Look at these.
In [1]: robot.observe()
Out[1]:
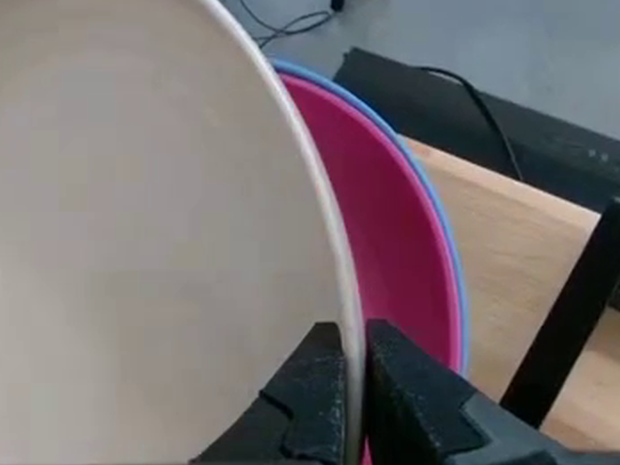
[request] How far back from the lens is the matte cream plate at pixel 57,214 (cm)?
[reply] 17.1
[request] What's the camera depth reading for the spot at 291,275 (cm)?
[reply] 12.7
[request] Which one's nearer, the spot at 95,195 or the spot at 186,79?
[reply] spot at 186,79
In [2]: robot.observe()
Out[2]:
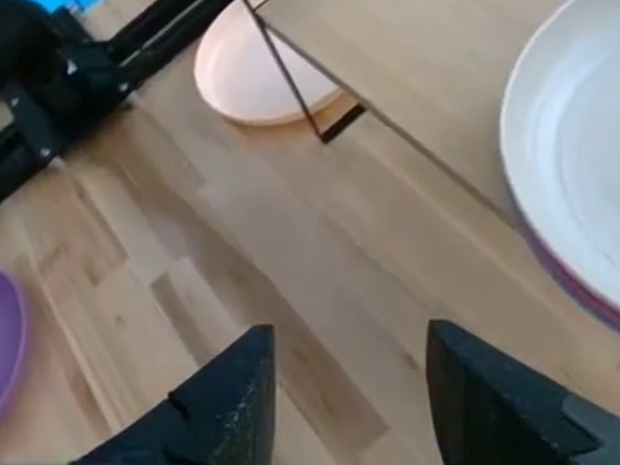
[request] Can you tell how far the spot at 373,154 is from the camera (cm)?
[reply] 50.1
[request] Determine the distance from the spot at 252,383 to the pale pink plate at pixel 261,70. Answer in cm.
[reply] 54.4
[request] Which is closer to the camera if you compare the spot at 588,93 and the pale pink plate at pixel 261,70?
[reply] spot at 588,93
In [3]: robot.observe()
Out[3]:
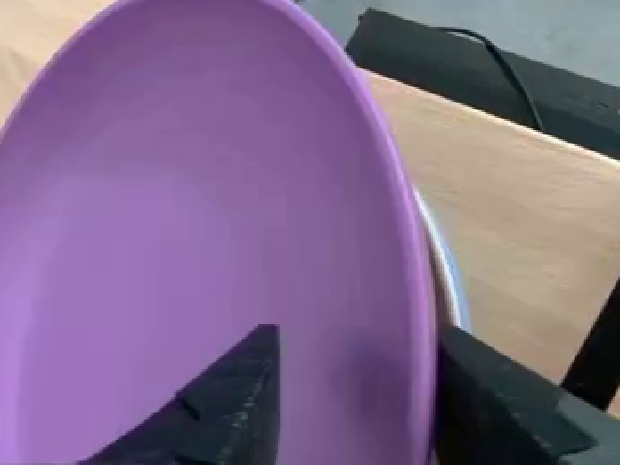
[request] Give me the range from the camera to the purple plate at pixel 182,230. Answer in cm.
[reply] 17.6
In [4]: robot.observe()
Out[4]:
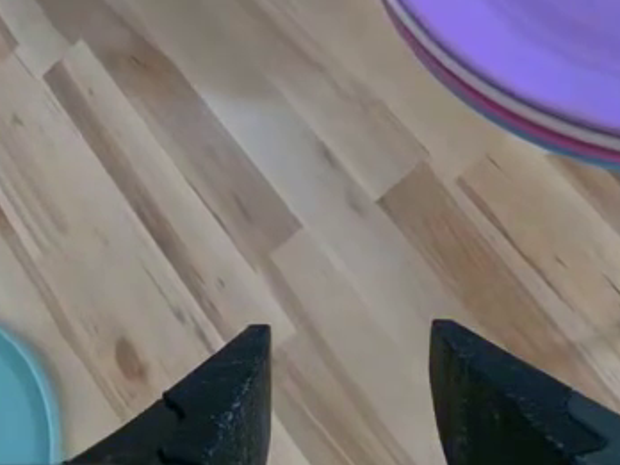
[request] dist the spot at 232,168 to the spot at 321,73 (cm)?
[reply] 8.6
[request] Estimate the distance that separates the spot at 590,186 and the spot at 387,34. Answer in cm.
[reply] 15.5
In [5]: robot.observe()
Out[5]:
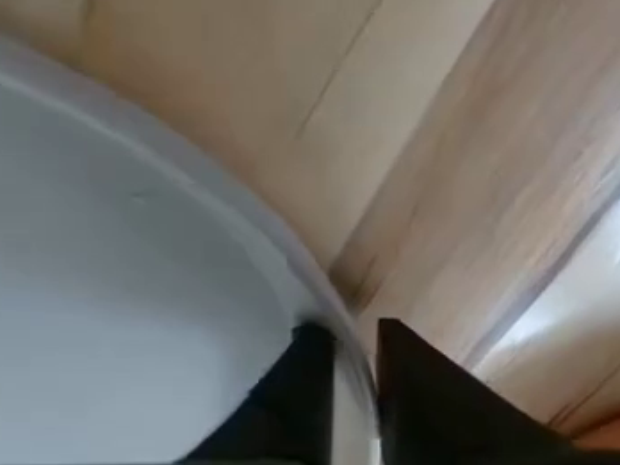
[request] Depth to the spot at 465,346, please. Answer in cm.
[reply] 12.5
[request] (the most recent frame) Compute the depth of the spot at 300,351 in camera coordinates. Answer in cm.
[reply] 8.9
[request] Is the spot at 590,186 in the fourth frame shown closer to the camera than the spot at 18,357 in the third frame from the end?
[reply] No.
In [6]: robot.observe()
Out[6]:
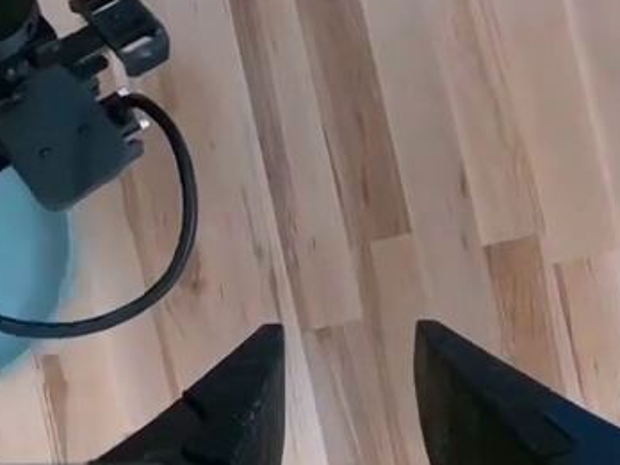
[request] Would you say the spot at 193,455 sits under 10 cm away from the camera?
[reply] Yes.
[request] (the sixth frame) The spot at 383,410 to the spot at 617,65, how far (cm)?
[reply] 28.4
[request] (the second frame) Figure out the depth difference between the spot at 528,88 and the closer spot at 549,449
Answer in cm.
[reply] 19.5
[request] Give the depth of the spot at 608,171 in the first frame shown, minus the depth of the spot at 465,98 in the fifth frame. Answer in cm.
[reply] 59.0
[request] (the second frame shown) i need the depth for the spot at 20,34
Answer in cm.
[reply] 52.9
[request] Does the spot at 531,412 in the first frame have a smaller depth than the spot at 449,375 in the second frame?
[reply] No.
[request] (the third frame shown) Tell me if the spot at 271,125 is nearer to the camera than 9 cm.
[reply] No.
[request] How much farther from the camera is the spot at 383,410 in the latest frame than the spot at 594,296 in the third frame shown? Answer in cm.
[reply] 22.3
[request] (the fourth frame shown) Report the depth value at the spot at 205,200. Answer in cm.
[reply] 39.5
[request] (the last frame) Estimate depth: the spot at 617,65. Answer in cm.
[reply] 40.0
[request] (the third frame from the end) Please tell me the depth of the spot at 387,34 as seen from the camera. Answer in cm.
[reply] 37.5
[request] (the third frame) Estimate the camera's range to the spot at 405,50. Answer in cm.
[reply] 78.5
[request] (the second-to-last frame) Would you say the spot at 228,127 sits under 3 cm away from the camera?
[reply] No.
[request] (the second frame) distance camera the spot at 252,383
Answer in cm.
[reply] 7.7
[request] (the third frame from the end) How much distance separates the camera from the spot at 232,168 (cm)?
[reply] 39.3
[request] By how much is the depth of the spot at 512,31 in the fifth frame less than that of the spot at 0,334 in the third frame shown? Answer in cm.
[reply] 12.2
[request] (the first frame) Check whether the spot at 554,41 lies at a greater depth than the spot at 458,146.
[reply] Yes.
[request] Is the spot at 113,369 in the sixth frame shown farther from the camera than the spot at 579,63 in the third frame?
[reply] No.
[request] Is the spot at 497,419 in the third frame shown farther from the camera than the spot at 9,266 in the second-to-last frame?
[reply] No.
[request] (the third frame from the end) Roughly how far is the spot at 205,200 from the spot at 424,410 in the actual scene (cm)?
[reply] 19.6
